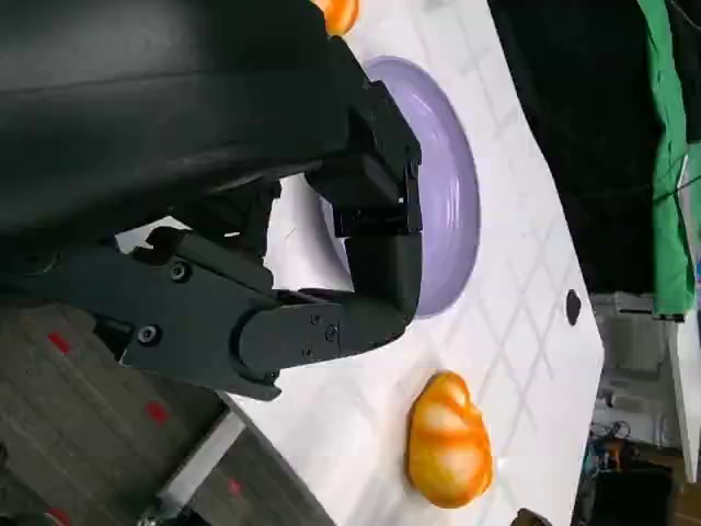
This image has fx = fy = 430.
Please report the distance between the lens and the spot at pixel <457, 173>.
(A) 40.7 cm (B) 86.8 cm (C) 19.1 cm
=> (A)
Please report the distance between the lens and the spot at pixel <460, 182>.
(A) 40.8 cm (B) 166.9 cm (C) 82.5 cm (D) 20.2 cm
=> (A)
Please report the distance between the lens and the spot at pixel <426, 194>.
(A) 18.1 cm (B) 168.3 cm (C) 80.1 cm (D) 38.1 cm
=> (D)
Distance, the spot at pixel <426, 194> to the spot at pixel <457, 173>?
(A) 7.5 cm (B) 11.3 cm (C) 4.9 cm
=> (C)
